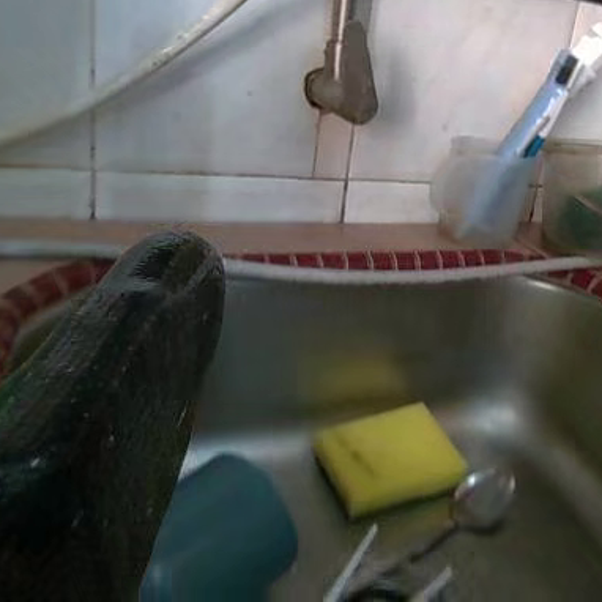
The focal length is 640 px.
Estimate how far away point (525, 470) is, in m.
0.490
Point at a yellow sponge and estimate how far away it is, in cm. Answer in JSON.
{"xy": [390, 459], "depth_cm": 44.9}
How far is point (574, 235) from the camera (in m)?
0.502
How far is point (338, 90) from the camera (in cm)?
42.4
